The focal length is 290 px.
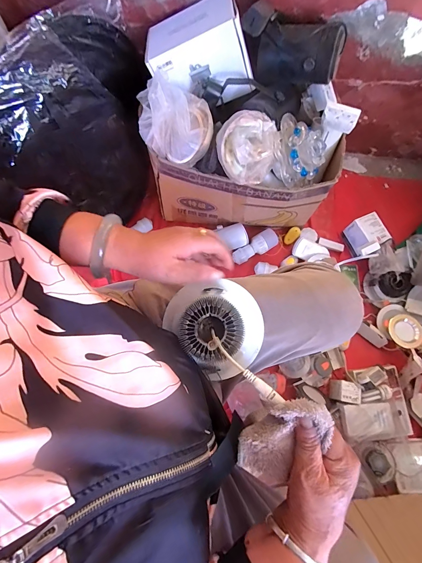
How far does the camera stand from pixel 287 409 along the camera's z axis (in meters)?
0.272

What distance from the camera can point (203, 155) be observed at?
0.600 metres

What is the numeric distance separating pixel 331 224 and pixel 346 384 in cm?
48.6

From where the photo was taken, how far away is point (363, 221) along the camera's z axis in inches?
32.70

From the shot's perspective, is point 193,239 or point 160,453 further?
point 193,239

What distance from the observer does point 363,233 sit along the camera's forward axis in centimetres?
82.6

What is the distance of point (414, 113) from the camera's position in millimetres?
823

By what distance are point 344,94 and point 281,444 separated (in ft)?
2.898

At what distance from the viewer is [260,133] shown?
1.920 ft

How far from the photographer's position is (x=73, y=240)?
0.296 metres

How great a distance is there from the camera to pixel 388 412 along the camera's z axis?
0.724m

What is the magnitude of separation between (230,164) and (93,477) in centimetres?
58.7

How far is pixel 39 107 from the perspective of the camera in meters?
0.586

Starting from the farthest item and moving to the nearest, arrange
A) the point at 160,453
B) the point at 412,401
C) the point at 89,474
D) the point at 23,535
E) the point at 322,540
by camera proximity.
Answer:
the point at 412,401, the point at 322,540, the point at 160,453, the point at 89,474, the point at 23,535

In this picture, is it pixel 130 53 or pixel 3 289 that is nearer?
pixel 3 289

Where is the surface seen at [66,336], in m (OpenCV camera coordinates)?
(-0.107, 0.040, 0.211)

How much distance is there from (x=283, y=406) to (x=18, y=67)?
2.424 ft

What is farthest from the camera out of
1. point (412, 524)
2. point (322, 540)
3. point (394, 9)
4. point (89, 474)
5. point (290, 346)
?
point (394, 9)

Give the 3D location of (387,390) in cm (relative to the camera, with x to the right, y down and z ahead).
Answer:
(45.4, 28.1, 73.5)

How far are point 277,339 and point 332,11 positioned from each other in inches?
27.63

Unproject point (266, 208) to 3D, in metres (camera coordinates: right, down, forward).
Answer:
(0.143, -0.190, 0.740)

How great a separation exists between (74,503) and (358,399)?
73.9 cm

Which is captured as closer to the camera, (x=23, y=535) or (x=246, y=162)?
(x=23, y=535)
